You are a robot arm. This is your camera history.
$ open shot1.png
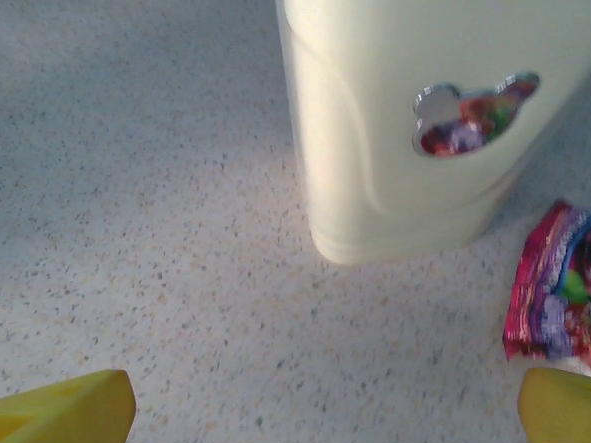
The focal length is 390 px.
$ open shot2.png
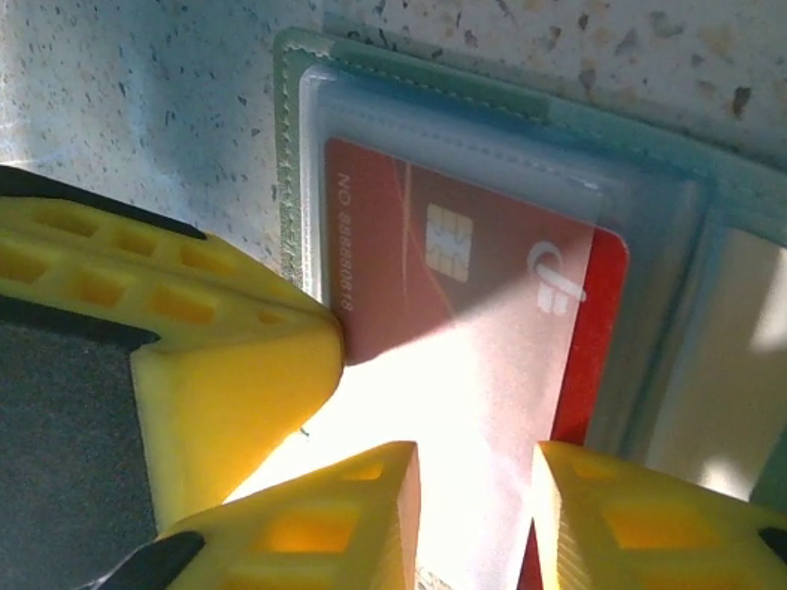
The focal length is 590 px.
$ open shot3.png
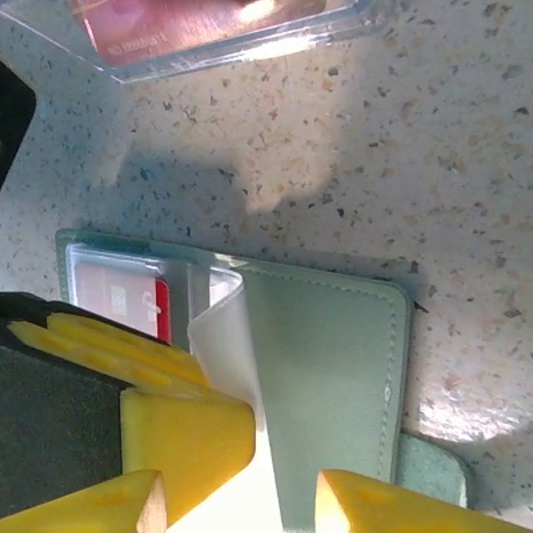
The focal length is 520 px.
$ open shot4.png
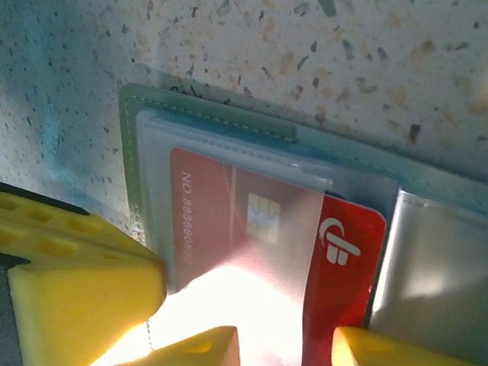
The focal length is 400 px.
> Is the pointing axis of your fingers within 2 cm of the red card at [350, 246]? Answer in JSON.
{"answer": false}
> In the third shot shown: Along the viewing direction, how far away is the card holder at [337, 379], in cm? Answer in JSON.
{"answer_cm": 14.9}
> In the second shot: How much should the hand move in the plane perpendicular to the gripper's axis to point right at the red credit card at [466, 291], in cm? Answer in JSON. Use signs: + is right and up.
{"right_cm": -0.2, "up_cm": 2.7}
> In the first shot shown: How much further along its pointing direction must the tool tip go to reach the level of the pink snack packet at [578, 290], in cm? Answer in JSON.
{"answer_cm": 10.0}
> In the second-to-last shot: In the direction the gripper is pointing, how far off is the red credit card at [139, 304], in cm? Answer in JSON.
{"answer_cm": 9.9}
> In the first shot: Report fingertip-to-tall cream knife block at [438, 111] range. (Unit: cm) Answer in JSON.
{"answer_cm": 10.6}
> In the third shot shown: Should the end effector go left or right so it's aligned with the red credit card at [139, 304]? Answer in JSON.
{"answer": "left"}
